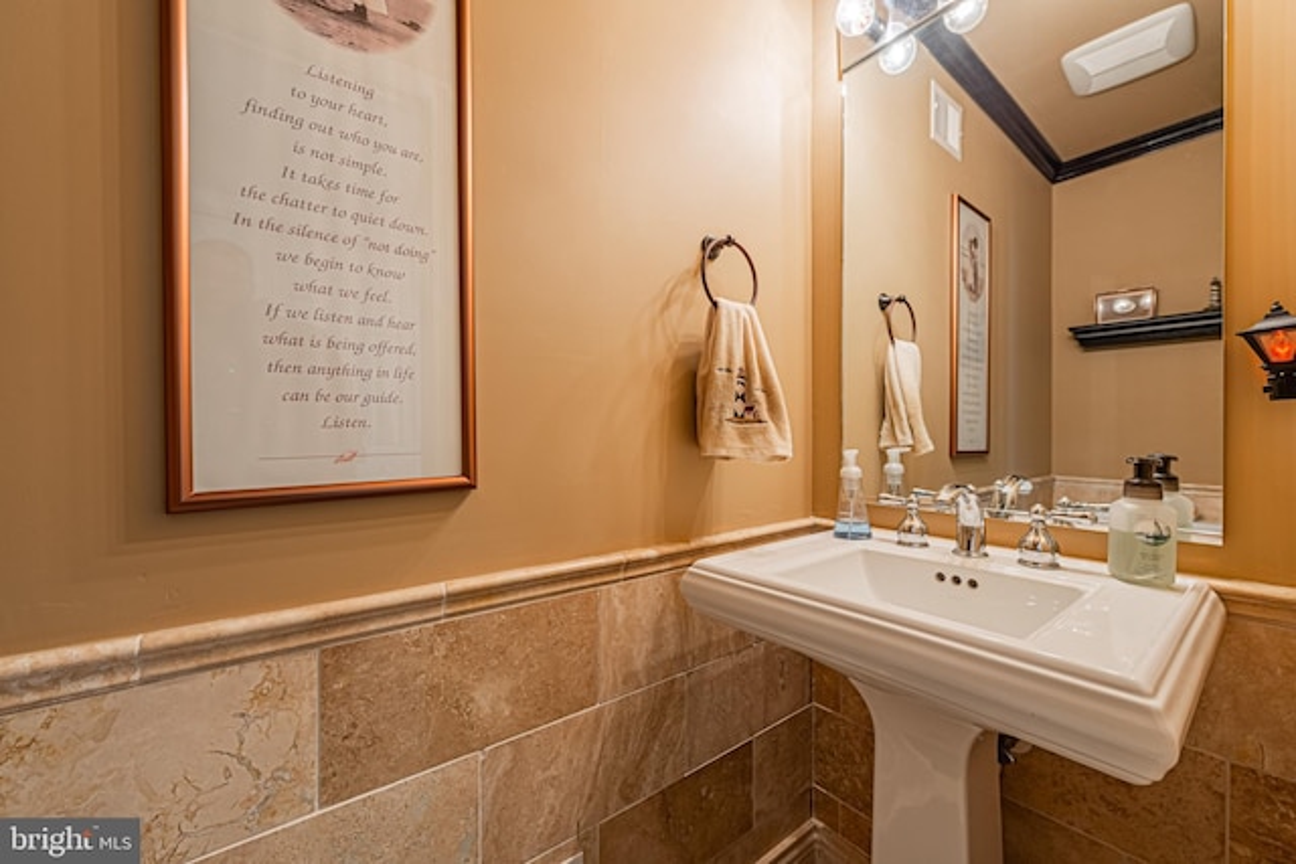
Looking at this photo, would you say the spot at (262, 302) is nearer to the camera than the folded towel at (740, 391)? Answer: Yes.
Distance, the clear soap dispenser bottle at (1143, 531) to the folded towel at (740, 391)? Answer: Estimated: 63.1 cm.
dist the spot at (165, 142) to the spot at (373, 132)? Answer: The distance is about 22.8 cm.
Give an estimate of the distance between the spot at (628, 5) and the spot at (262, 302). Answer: Somewhere around 77.6 cm.
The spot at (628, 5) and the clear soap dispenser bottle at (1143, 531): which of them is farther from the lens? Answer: It's the spot at (628, 5).
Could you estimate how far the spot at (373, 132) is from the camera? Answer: The camera is 85.0 cm from the spot at (373, 132).
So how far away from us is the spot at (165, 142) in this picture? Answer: It's 72.9 cm away.
